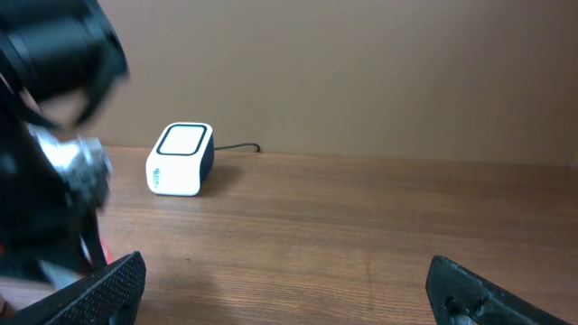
I'd like the distance from the camera to the spot at pixel (554, 73). -> Around 20.3 inches.
Please verify whether the lens is less than 43 inches from the spot at pixel (186, 29). -> Yes.
Camera-to-spot at pixel (449, 218) range? -> Around 16.8 inches.
